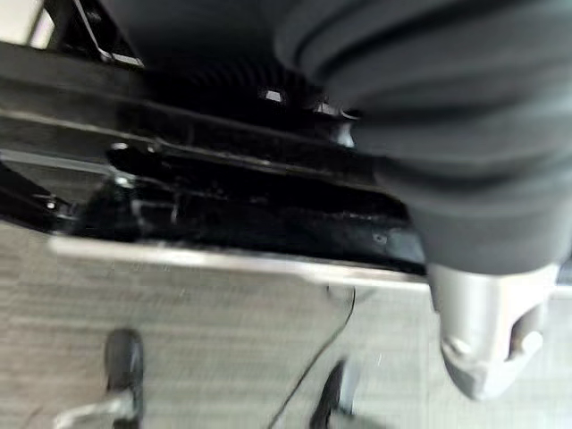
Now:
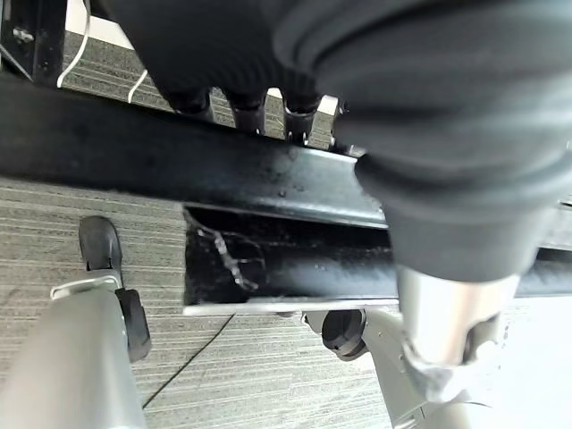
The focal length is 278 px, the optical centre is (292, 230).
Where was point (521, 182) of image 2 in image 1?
on the gripper
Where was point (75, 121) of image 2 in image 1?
moved
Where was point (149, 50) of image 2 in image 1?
on the gripper
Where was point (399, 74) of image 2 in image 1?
on the gripper
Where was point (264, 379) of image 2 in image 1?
out of view
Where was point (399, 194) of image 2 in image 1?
on the gripper
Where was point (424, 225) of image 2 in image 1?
on the gripper
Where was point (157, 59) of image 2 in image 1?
on the gripper
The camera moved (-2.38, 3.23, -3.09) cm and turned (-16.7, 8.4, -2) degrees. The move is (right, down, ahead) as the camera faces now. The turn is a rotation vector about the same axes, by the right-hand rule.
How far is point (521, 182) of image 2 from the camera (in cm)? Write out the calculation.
Same point in image 1: it moves with the camera, so can't triangulate
Estimated depth ≈ 5.0 cm
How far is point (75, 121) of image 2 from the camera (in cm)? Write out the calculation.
Same point in image 1: it moved, so can't triangulate
Estimated depth ≈ 7.6 cm
